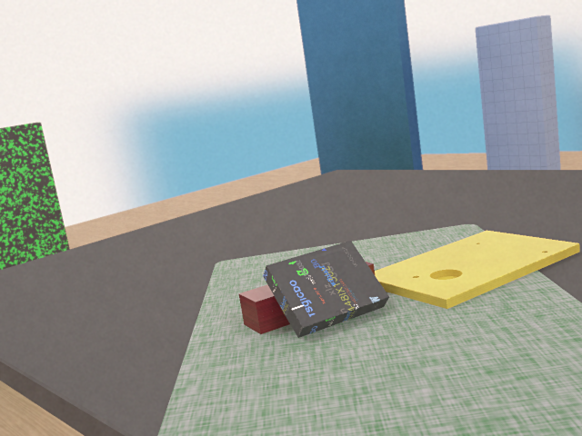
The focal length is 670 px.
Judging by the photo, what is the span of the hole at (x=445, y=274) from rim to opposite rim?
about 32 mm
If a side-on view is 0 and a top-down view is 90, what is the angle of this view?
about 12°
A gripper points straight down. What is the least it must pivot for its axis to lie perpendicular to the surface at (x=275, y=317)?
about 90°
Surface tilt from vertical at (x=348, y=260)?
about 48°
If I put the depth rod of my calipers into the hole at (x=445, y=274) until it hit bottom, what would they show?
about 7 mm
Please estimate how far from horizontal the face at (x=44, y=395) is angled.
about 90°
